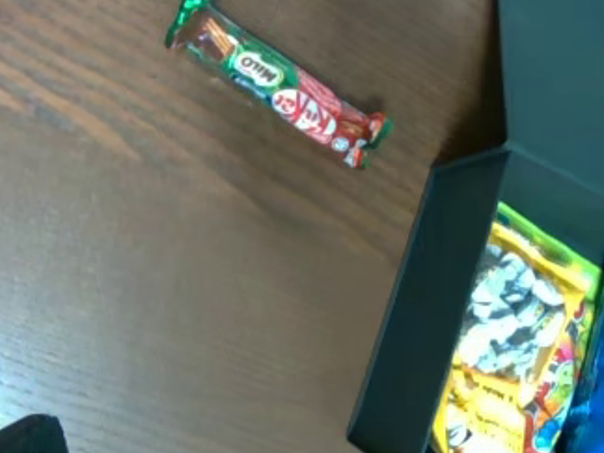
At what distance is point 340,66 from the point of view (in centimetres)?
37.9

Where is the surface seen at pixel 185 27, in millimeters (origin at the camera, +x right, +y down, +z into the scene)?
(-62, -107, 331)

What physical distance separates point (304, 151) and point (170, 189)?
8.3 centimetres

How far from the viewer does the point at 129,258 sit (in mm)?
336

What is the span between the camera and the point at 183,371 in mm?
341

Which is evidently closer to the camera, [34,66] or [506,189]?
[34,66]

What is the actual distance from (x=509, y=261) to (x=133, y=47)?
24.9 centimetres

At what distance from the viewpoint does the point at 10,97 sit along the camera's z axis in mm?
323

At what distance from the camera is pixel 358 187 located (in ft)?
1.24

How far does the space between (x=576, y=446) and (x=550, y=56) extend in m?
0.26

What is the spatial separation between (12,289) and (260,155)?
0.15 metres

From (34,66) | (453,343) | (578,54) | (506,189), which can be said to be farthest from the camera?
(578,54)

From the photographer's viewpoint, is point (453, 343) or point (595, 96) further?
point (595, 96)

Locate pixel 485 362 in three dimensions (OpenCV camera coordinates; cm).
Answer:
(10.4, 7.7, 33.6)

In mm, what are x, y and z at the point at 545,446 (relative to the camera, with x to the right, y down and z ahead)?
(151, 136, 363)

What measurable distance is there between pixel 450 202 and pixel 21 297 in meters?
0.24

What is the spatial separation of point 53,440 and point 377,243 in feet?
0.98

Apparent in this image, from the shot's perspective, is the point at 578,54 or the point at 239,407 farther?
the point at 578,54

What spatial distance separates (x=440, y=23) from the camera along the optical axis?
1.324 feet

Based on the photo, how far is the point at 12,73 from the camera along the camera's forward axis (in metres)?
0.32

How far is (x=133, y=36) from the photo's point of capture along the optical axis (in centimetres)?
34.3

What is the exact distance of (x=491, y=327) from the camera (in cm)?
34.1

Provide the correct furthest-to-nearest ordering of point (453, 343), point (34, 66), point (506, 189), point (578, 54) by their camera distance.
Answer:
point (578, 54) > point (506, 189) > point (34, 66) > point (453, 343)
